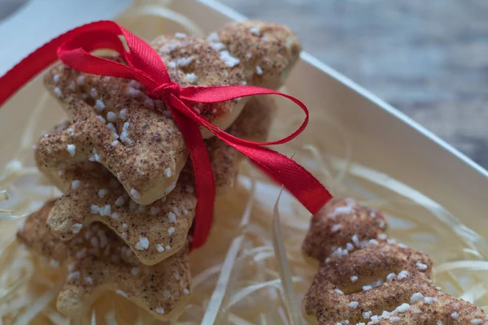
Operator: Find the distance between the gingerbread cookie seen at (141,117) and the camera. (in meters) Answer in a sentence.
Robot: The z-distance from the camera to the gingerbread cookie seen at (141,117) is 0.189 m.
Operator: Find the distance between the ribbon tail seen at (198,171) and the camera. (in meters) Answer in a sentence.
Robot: The z-distance from the camera to the ribbon tail seen at (198,171) is 0.194 m.
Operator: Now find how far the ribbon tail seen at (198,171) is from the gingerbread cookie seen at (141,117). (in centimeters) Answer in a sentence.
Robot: Taking depth into account, the gingerbread cookie seen at (141,117) and the ribbon tail seen at (198,171) are 1.9 cm apart.
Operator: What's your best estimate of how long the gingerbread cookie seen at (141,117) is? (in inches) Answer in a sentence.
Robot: The longest measurement of the gingerbread cookie seen at (141,117) is around 2.7 in.
